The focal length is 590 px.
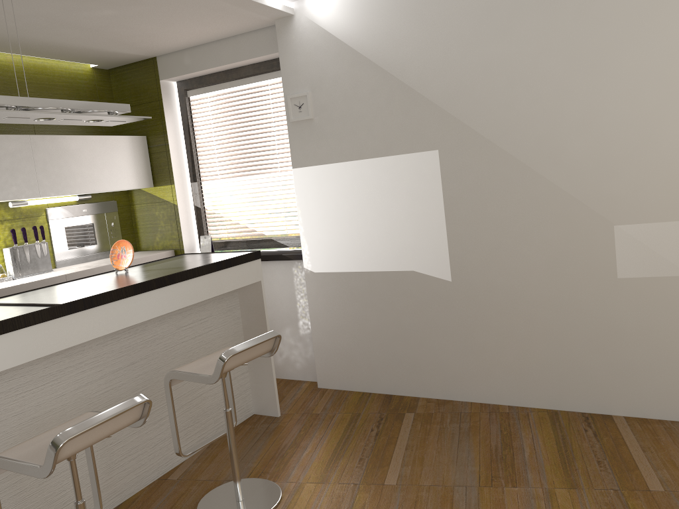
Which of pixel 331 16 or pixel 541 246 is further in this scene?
pixel 331 16

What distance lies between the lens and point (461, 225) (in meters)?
3.69

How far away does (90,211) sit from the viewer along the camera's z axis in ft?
15.8

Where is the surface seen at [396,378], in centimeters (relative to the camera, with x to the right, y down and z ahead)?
(40, 86, 409)

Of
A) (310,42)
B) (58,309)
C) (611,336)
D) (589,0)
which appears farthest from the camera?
(310,42)

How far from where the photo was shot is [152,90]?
485 centimetres

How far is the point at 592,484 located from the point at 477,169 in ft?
6.00

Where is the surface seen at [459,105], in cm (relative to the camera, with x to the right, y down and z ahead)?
(73, -90, 357)

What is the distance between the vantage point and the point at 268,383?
13.0 ft

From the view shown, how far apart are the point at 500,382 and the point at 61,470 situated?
2532 mm

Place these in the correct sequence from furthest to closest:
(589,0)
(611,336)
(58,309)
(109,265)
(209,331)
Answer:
1. (109,265)
2. (209,331)
3. (611,336)
4. (589,0)
5. (58,309)

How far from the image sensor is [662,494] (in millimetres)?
2627

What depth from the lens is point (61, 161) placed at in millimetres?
4243

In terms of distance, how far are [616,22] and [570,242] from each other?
1.20 m

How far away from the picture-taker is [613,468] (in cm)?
287

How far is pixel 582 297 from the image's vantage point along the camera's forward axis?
3.42m

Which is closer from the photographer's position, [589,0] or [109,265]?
[589,0]

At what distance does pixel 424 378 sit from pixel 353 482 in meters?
1.15

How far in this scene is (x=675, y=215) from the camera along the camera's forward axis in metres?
3.13

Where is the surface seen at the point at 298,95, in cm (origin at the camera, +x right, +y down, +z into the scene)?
(-29, -110, 406)

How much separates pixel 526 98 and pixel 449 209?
79cm

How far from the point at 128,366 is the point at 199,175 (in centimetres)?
228

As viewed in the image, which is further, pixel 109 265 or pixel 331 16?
pixel 109 265
